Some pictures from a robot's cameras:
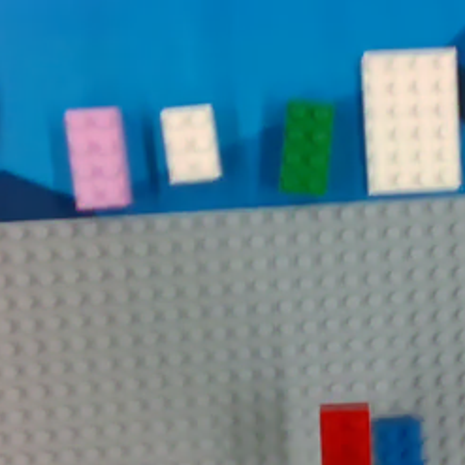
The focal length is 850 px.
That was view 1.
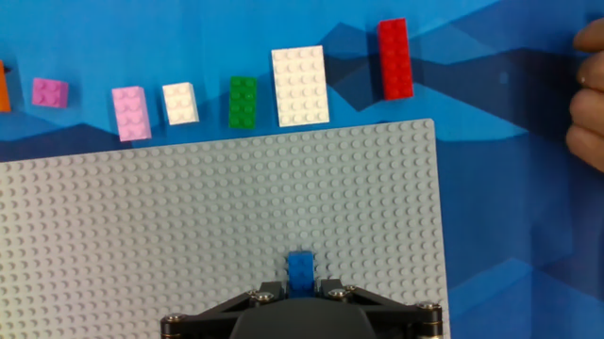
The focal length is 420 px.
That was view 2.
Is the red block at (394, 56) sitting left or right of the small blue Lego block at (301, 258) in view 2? Right
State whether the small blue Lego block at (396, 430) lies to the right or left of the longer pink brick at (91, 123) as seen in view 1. Right
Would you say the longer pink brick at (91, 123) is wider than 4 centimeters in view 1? No
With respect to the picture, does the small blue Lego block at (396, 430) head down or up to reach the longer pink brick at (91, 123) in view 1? Up
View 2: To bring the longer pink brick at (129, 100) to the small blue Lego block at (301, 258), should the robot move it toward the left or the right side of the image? Right
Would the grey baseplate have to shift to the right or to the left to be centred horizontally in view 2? Right
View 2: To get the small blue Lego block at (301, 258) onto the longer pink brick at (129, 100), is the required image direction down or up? Up
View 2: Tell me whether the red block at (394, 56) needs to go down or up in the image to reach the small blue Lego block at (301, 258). Down
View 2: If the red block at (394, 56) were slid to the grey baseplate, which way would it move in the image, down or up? Down
